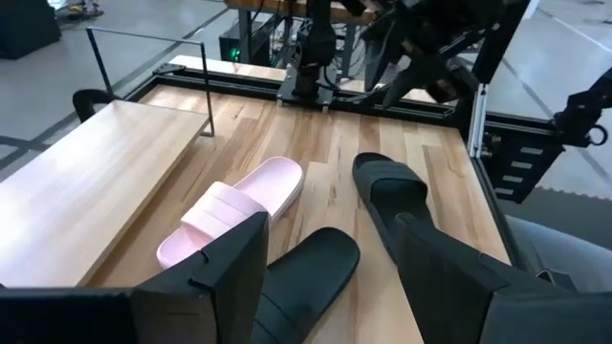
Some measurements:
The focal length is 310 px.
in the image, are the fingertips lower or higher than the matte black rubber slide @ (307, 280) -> higher
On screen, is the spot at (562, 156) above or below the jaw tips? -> above
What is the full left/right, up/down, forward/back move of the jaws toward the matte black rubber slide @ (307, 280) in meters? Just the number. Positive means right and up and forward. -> (-0.012, -0.190, 0.209)
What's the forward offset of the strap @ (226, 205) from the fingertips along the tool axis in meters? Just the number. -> 0.269
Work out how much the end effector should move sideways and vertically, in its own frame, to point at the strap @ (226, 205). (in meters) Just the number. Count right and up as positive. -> (-0.118, -0.121)
